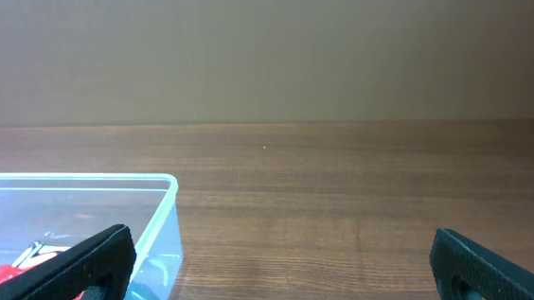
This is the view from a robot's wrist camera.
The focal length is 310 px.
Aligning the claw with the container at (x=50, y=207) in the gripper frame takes 24 centimetres left and 14 centimetres down.
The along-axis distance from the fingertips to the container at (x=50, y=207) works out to 18 centimetres.
